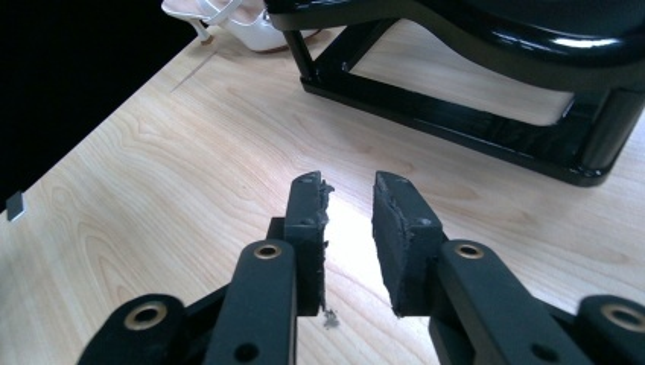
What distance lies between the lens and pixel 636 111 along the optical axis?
6.54 inches

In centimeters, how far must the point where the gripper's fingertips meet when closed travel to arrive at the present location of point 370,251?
12.8

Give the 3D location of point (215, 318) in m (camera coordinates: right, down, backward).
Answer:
(-0.022, 0.028, -0.068)

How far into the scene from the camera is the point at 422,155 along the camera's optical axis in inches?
10.19

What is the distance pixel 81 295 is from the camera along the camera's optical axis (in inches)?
11.88

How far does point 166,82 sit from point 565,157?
18.42 inches

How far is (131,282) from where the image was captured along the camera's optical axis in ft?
0.951

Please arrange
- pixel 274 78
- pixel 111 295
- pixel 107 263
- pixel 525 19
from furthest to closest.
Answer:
pixel 274 78
pixel 107 263
pixel 111 295
pixel 525 19

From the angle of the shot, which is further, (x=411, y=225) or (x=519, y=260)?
(x=519, y=260)

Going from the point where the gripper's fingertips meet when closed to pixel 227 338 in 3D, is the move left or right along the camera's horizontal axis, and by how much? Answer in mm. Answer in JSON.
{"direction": "left", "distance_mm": 24}

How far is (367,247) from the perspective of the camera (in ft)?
0.767

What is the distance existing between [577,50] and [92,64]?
1.950 ft

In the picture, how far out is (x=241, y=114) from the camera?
36.5 cm

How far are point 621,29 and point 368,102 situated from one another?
0.594 ft

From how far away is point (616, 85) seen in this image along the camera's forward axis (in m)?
0.143

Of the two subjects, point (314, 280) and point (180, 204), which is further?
point (180, 204)

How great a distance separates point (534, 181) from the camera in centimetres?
21.9

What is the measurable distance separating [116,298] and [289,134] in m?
0.212

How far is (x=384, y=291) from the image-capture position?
0.701ft

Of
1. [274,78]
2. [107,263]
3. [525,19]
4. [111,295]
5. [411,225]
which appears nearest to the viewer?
[411,225]

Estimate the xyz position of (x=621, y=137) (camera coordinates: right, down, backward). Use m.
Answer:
(0.165, -0.025, -0.180)

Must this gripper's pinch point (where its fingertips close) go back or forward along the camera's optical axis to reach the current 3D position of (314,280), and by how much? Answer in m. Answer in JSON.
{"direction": "back", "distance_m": 0.031}

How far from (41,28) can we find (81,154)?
0.610 feet

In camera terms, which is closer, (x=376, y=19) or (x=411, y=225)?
(x=411, y=225)

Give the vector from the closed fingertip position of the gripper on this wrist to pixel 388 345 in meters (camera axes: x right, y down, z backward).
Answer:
(0.031, 0.089, -0.084)

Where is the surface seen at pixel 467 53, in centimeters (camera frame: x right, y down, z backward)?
(7.7, -6.8, -17.3)

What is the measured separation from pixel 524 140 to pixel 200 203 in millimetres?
273
